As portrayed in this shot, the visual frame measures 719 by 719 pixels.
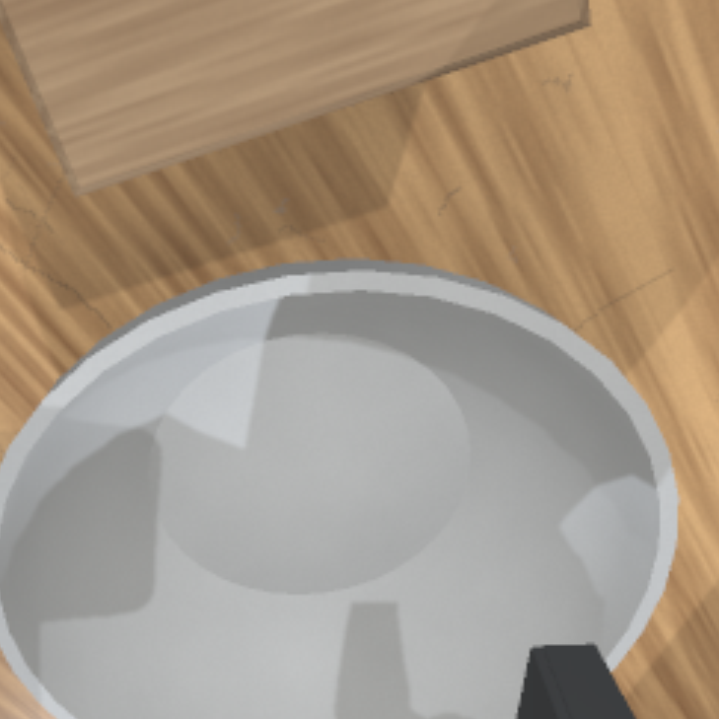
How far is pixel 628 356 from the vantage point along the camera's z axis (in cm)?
20.8

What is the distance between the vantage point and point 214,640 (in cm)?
21.6

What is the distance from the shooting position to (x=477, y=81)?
17.7cm

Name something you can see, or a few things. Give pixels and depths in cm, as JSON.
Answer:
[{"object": "bowl", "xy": [323, 528], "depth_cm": 21.4}]

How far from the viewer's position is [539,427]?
19.7cm

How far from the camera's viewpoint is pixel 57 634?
190mm

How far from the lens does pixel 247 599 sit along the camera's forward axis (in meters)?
0.220

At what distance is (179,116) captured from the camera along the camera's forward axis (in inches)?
4.50
